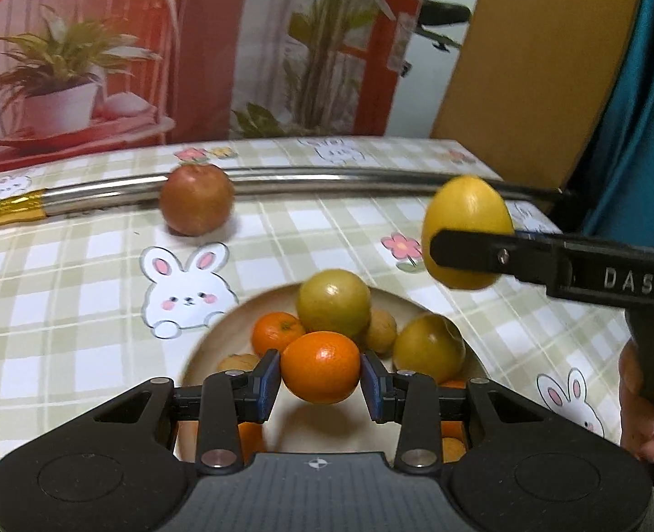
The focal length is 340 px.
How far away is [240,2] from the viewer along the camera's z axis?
42.1 cm

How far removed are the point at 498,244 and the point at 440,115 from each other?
601mm

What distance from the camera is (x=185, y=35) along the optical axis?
42.2 centimetres

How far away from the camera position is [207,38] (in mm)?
446

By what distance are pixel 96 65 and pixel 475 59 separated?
657 mm

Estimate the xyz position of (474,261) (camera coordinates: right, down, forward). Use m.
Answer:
(0.057, -0.002, 0.124)

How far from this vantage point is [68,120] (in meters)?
0.406

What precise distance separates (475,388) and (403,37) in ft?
2.418

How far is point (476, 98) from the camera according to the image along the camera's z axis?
547mm

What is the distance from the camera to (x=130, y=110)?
18.20 inches

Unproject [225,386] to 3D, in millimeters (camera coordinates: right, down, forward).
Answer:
(-29, 34, 90)

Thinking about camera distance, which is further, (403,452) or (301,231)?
(301,231)

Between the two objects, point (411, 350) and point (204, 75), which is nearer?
point (411, 350)

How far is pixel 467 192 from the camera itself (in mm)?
145

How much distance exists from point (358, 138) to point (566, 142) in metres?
0.405

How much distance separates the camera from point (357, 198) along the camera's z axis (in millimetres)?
360

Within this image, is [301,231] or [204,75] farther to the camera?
[204,75]

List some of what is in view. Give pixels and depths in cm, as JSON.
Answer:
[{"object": "orange", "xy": [320, 366], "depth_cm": 12.6}, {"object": "steel pole", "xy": [326, 178], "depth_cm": 34.0}, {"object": "brown apple", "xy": [197, 205], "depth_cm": 24.1}, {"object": "lemon", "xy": [466, 205], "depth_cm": 14.3}]
